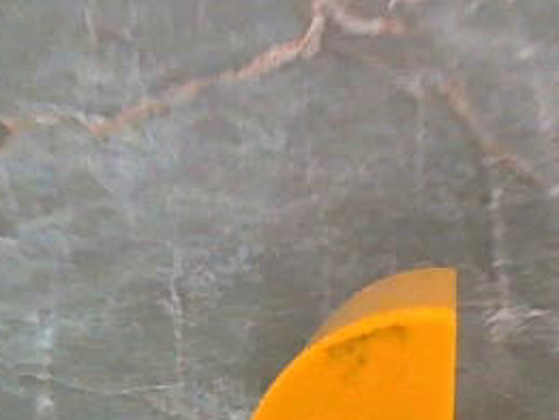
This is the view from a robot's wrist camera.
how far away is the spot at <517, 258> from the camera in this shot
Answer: 4.8 inches or so.
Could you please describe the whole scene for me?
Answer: The view is mostly filled by a grey, stone-like surface with pale streaks and branching reddish-brown veins. A bright orange piece with a curved left edge and a straight right edge comes in from the bottom of the photo, with a dark smudge near its top.
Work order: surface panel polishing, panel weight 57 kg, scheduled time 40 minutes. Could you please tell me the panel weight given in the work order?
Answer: The panel weight given is 57 kg.
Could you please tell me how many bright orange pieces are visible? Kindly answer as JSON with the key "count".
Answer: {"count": 1}
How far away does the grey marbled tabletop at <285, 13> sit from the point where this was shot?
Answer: 5.1 inches from the camera.
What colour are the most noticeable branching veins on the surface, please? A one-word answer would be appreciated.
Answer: Brown
